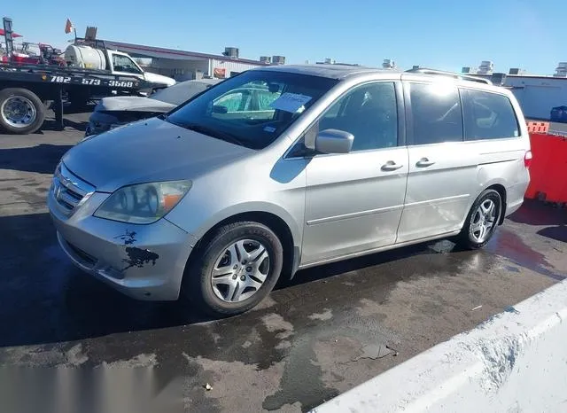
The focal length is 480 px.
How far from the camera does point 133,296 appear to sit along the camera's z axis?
10.5 feet

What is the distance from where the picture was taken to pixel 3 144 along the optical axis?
931cm

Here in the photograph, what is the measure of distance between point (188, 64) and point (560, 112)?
28835mm

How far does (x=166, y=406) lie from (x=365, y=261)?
274 centimetres

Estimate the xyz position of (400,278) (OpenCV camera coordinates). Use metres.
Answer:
(1.11, 0.69, 4.59)

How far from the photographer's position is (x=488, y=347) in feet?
6.20

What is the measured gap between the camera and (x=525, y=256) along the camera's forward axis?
5.64 metres

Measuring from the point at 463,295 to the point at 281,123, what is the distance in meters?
2.29

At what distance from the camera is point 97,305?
358cm

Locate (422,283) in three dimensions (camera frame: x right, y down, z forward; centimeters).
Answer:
(131, 72, 456)

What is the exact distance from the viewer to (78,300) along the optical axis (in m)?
3.64

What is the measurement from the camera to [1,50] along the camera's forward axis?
1323 inches

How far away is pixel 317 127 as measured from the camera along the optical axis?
3764 millimetres

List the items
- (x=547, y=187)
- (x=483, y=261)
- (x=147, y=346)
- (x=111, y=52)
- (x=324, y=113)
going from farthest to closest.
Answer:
(x=111, y=52) → (x=547, y=187) → (x=483, y=261) → (x=324, y=113) → (x=147, y=346)

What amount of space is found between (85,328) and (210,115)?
2.05 metres

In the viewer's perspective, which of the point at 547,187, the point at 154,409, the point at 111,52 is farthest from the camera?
the point at 111,52

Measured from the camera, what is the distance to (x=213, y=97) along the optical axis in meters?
4.59

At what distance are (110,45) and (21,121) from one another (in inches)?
1218

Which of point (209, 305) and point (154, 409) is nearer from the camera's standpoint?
point (154, 409)

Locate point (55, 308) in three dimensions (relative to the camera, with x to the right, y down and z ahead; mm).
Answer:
(-1646, 738, 3488)

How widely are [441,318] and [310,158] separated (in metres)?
1.69

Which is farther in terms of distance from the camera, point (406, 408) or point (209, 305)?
point (209, 305)

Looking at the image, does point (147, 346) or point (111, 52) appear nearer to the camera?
point (147, 346)
